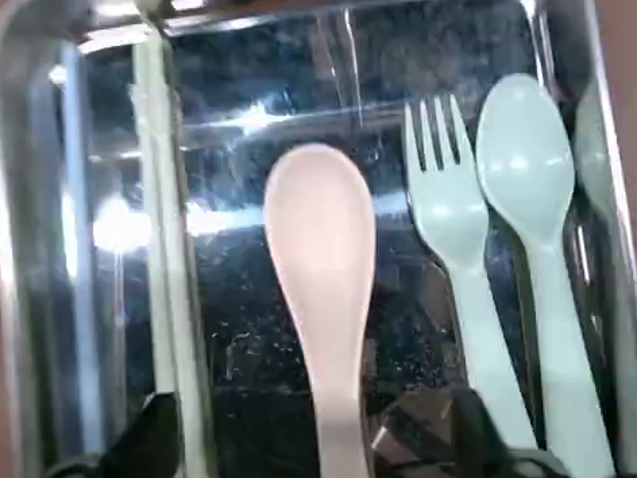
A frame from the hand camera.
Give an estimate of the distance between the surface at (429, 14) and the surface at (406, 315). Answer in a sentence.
I'd say 107 millimetres.
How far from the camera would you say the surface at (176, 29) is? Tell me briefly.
Looks like 191 millimetres.
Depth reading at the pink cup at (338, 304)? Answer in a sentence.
I can't answer that: there isn't a pink cup in the photo.
